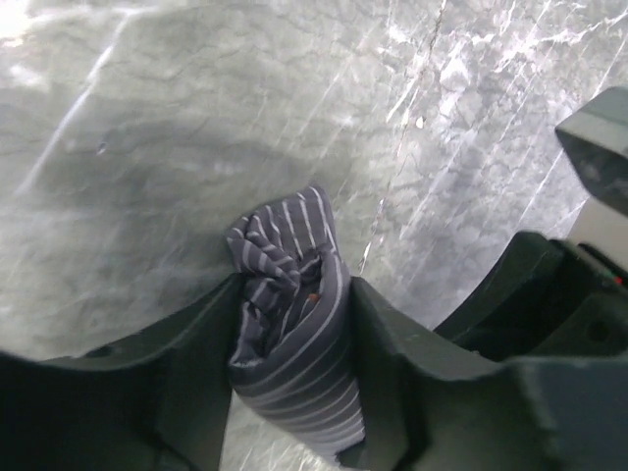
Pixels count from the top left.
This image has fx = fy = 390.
[request] How far are the pincers' tips from the striped fabric at (290, 373)?
[A] 1.5 inches [B] 3.1 inches
[reply] A
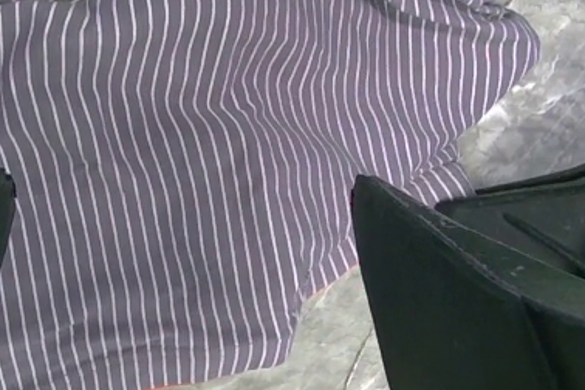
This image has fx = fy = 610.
[request] How far are the pincers' tips from the fabric at (184, 121)?
[A] 3.2 inches [B] 5.0 inches [C] 2.0 inches
[reply] B
